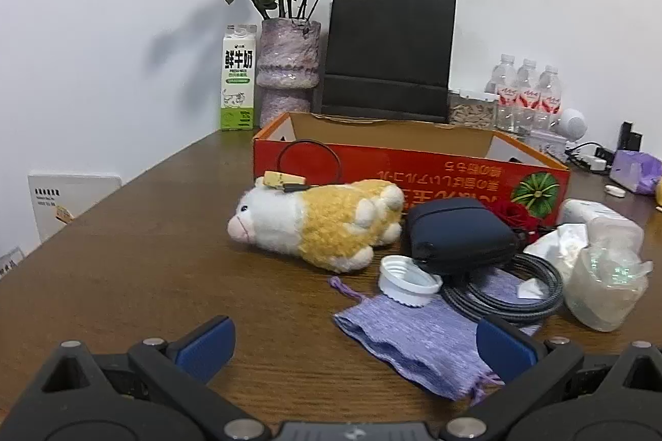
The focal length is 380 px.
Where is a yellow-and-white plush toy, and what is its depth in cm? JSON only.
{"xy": [319, 220], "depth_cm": 25.2}
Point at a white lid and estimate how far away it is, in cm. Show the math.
Position in the image: (408, 280)
Edge pixels: (379, 268), (436, 296)
Size in pixels = sqrt((436 - 379)^2 + (296 - 268)^2) = 64 px
Physical size ≈ 4.1 cm
Distance = focal length * physical size / size in pixels = 380 * 4.1 / 64 = 24.3 cm
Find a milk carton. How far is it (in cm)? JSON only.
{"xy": [239, 77], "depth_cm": 73.8}
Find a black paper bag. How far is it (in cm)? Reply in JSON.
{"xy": [387, 57], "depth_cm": 71.4}
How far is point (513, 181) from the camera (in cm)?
36.0
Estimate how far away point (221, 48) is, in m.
0.801
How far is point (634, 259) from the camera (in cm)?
20.6
